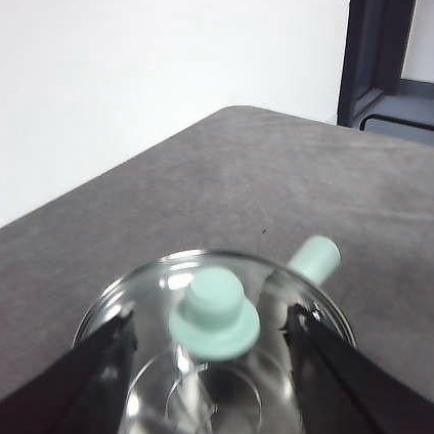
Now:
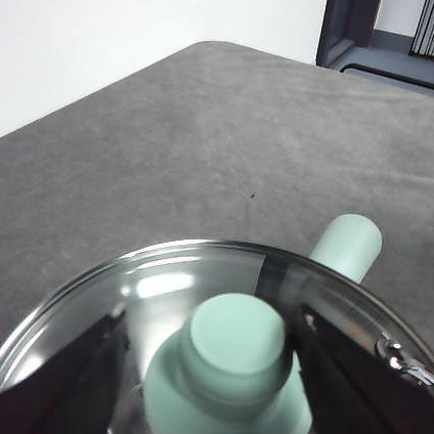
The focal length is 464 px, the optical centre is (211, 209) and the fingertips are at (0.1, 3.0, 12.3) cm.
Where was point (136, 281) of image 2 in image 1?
[168, 278]
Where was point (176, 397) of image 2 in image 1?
[186, 321]
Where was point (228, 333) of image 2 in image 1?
[212, 286]
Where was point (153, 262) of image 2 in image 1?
[178, 265]
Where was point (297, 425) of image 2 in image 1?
[249, 334]
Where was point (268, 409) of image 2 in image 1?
[233, 326]
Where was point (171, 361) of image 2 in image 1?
[183, 307]
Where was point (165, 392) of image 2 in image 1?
[180, 320]
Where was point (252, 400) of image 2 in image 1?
[223, 317]
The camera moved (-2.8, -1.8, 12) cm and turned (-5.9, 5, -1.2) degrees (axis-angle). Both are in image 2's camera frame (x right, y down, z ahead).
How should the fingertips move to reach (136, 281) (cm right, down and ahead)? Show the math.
In image 1: (168, 278)
Lens distortion: small
Without the rotation = (168, 278) rotated by (5.9, -5, 1.2) degrees = (126, 229)
Parallax in y = 229 - 281 = -52 px
Pixels from centre = 229 - 209 = 20 px
Depth = (focal length × move down - pixels from centre × move ahead) / parallax = (464 × (-1.8) - 20 × 12) / (-52) = (-835.2 - 240) / (-52) = -1075.2 / (-52) = 20.7 cm
Right of the camera = (x - centre x) × depth / focal length = (136 - 211) × 20.7 / 464 = -3.3 cm
Down from the camera = (y - centre y) × depth / focal length = (281 - 209) × 20.7 / 464 = 3.2 cm
Offset = (right, down, depth) - fingertips = (-3.3, 3.2, 20.7) - (0.1, 3.0, 12.3) = (-3.4, 0.2, 8.4) cm
Would the fingertips close on that exact spot? no
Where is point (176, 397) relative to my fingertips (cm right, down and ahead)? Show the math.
In image 1: (186, 321)
Lens distortion: small
Without the rotation = (186, 321) rotated by (5.9, -5, 1.2) degrees = (144, 271)
Parallax in y = 271 - 397 = -126 px
Pixels from centre = 271 - 209 = 62 px
Depth = (focal length × move down - pixels from centre × move ahead) / parallax = (464 × (-1.8) - 62 × 12) / (-126) = (-835.2 - 744) / (-126) = -1579.2 / (-126) = 12.5 cm
Right of the camera = (x - centre x) × depth / focal length = (176 - 211) × 12.5 / 464 = -0.9 cm
Down from the camera = (y - centre y) × depth / focal length = (397 - 209) × 12.5 / 464 = 5.1 cm
Offset = (right, down, depth) - fingertips = (-0.9, 5.1, 12.5) - (0.1, 3.0, 12.3) = (-1.0, 2.1, 0.2) cm
Would the fingertips close on that exact spot? no
